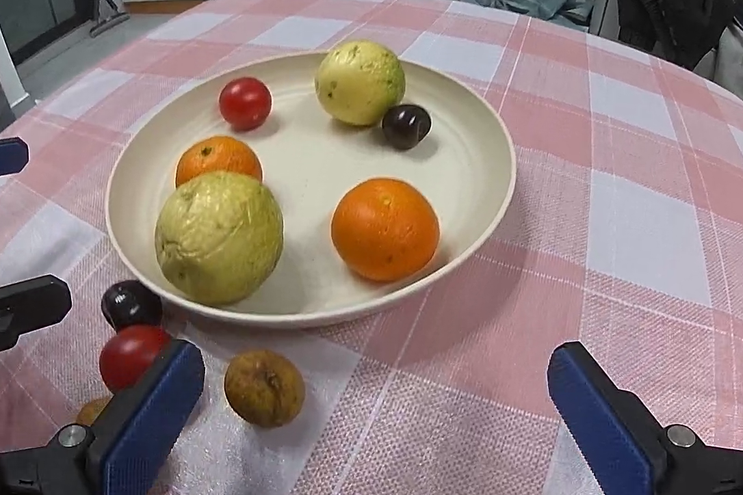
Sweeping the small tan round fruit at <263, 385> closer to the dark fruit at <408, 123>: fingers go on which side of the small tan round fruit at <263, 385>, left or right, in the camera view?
left

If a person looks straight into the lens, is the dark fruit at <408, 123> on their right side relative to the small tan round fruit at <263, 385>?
no

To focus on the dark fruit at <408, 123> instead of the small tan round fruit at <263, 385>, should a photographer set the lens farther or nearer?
farther

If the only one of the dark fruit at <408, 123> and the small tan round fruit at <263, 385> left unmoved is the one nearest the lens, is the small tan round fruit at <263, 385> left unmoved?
yes

